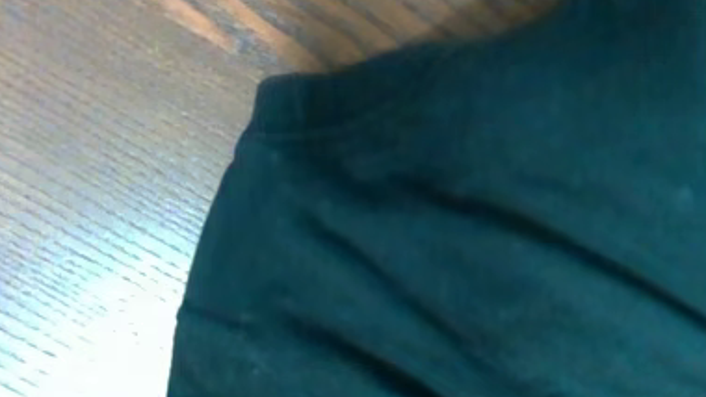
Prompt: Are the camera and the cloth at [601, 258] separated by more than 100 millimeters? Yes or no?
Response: Yes.

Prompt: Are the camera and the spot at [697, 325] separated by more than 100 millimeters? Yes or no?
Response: Yes.

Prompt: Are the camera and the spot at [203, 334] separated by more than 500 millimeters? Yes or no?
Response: No.

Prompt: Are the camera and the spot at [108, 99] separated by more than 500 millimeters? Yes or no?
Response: No.

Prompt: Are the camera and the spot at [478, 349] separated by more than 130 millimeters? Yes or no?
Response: Yes.

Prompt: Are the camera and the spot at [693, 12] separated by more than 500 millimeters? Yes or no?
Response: No.

